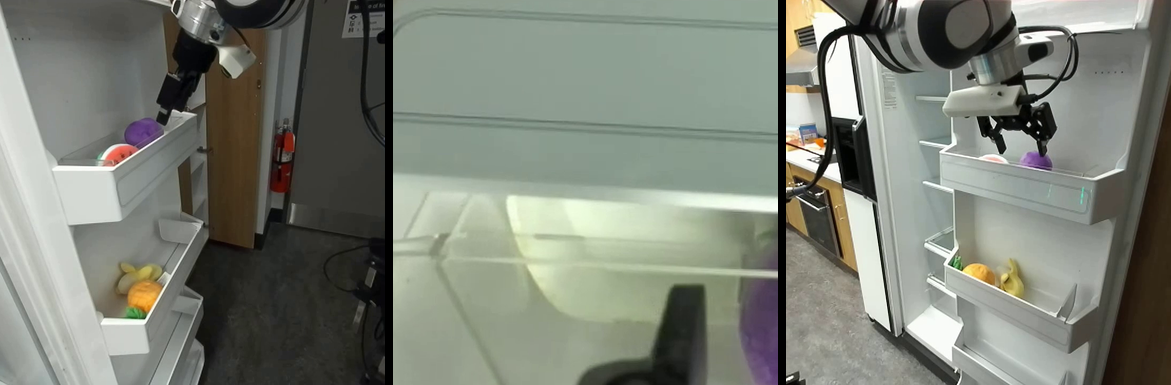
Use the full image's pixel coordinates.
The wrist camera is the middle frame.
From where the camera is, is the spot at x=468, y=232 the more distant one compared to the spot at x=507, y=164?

yes

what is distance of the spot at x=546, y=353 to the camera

296 mm

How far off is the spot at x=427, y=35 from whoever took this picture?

244 mm

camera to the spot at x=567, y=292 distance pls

286 mm

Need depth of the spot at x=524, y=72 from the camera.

225 mm

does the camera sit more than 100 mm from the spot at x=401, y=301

yes

